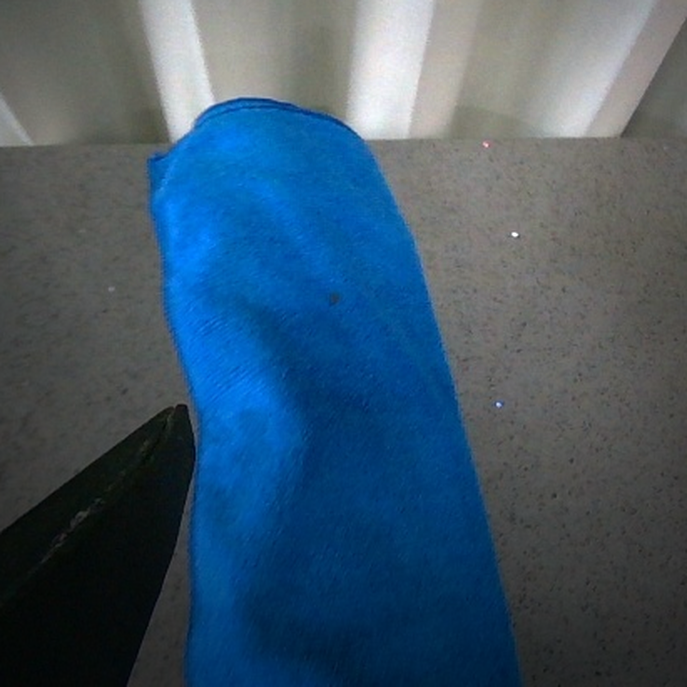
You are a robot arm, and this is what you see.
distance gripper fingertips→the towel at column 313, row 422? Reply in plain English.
The gap between the jaw tips and the towel at column 313, row 422 is about 0.156 m.
